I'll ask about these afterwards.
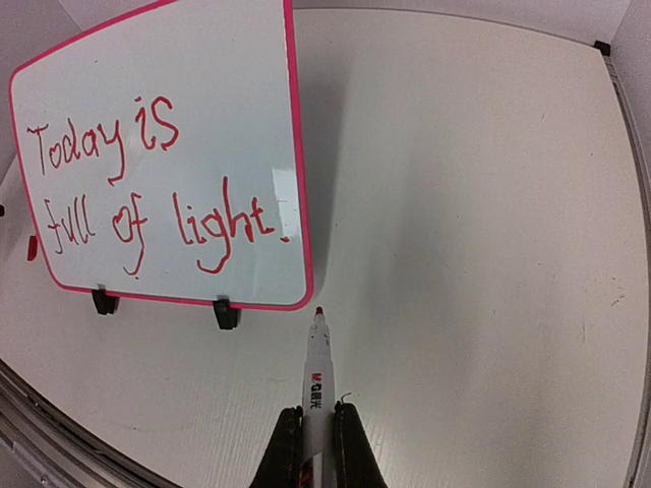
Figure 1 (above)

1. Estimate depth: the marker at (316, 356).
11.6 cm.
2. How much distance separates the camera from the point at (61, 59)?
25.1 cm.
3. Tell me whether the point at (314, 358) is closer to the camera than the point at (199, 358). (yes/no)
Yes.
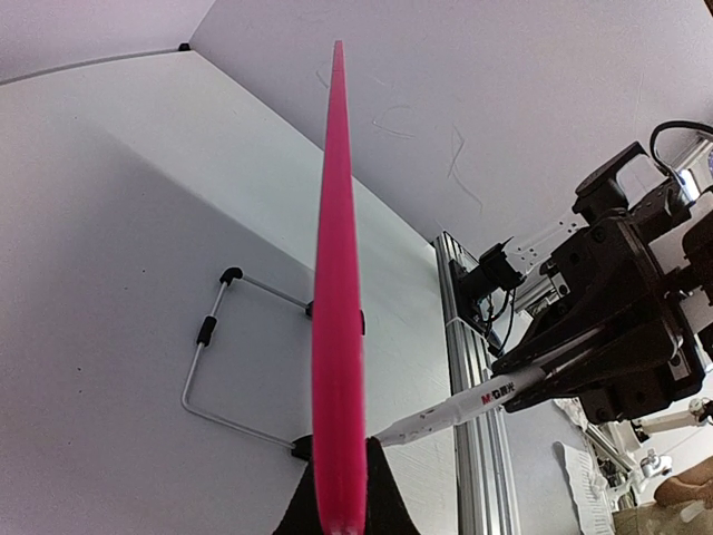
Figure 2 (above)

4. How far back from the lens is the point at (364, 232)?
65.2 cm.
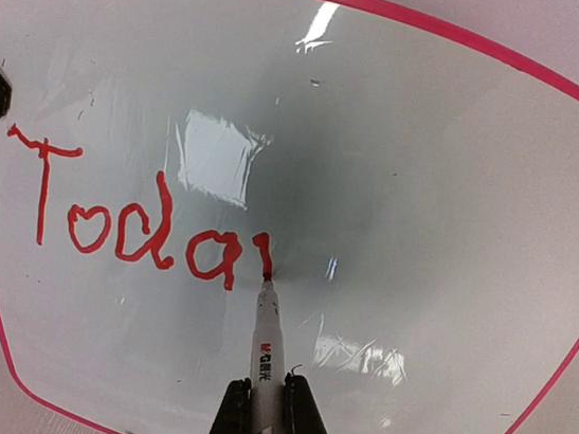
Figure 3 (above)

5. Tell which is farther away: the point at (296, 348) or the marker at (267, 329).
The point at (296, 348).
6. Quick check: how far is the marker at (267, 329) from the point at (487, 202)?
10.2 cm.
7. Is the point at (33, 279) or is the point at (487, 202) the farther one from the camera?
The point at (33, 279).
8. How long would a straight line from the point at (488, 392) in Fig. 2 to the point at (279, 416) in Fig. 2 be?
22.9 cm.
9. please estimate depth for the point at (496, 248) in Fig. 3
14.5 cm.
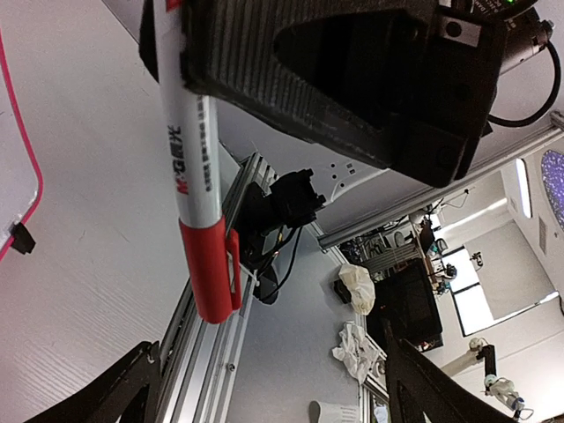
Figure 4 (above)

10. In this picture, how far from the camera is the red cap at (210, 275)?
7.7 cm.
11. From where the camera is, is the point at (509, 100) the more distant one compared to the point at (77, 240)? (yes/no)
Yes.
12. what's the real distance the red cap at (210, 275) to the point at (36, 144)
33.5 cm.
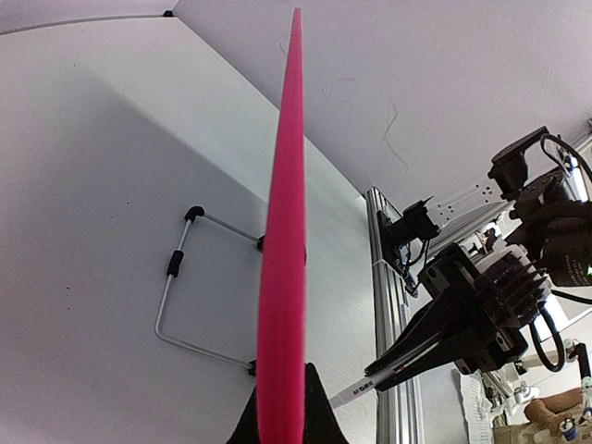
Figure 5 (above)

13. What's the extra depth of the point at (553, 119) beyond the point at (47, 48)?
32.6 cm.
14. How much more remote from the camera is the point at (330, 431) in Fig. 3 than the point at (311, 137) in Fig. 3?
5.7 cm.
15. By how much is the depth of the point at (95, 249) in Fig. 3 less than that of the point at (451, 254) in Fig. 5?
4.6 cm.
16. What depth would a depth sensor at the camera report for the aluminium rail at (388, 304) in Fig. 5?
54.3 cm.
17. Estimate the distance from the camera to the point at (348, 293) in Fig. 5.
48.7 cm.
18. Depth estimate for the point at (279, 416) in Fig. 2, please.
30.1 cm.
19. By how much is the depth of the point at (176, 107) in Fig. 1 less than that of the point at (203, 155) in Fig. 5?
16.1 cm.
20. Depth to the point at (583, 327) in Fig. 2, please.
12.9 cm.
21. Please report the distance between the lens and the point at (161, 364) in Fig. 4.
30.0 cm.
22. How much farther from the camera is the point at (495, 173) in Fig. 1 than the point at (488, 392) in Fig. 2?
23.1 cm.
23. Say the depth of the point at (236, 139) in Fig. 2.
55.5 cm.
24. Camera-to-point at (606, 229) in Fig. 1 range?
29.9 cm.
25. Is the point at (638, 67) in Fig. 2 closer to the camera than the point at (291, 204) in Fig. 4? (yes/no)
No.
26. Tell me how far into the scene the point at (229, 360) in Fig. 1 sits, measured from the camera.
32.8 cm.
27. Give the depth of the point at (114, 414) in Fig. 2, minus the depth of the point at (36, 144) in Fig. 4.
-6.3 cm.
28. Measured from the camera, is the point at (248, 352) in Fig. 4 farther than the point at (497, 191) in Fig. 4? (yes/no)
No.
